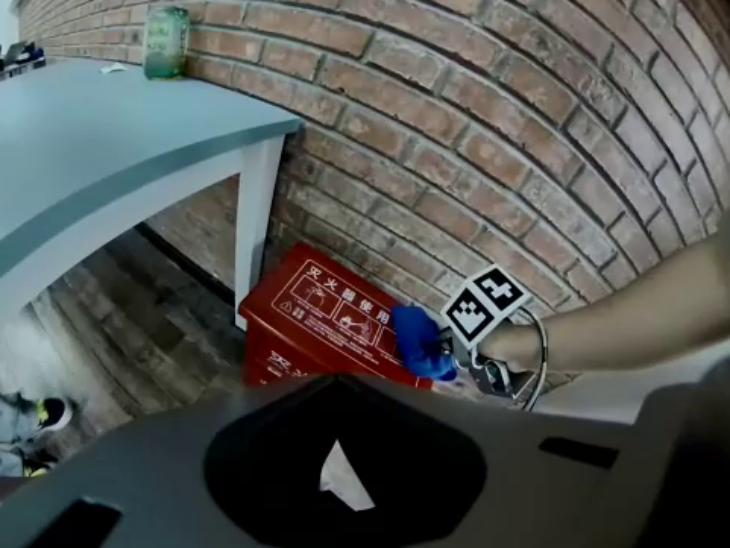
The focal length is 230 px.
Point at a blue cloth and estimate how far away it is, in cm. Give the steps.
Position in the image: (419, 345)
Edges: (403, 307), (436, 379)
Size in the image = √((436 − 403)² + (379 − 307)²) = 79 px
True size ≈ 14.0 cm
Depth = focal length × true size / size in the image = 230 × 14.0 / 79 = 40.8 cm
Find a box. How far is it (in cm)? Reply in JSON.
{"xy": [314, 318], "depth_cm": 37.7}
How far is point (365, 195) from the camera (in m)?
0.41
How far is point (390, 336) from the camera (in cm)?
40.3
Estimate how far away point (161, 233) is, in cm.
83.4
